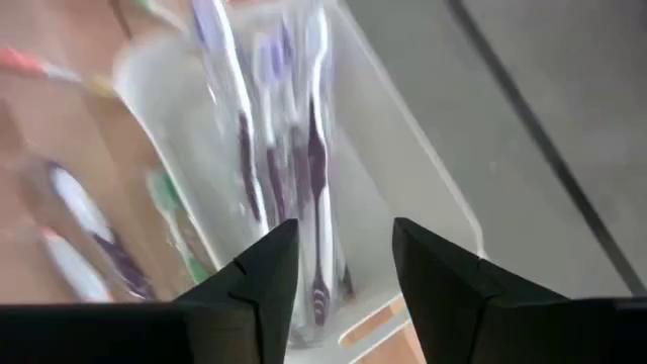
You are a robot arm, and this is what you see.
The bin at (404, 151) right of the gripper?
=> Yep.
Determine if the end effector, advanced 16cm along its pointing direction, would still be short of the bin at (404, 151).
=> Nope.
